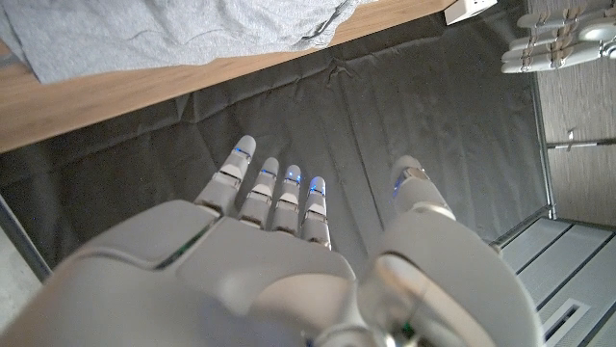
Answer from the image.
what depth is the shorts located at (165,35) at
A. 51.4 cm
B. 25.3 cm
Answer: B. 25.3 cm
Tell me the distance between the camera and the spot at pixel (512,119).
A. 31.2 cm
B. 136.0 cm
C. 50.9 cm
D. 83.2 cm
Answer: D. 83.2 cm
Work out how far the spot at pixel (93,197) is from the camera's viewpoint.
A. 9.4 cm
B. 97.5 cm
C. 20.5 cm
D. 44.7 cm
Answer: D. 44.7 cm
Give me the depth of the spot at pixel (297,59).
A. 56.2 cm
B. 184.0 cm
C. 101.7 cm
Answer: A. 56.2 cm
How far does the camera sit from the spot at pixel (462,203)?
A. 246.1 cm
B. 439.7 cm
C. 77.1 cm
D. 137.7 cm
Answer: C. 77.1 cm
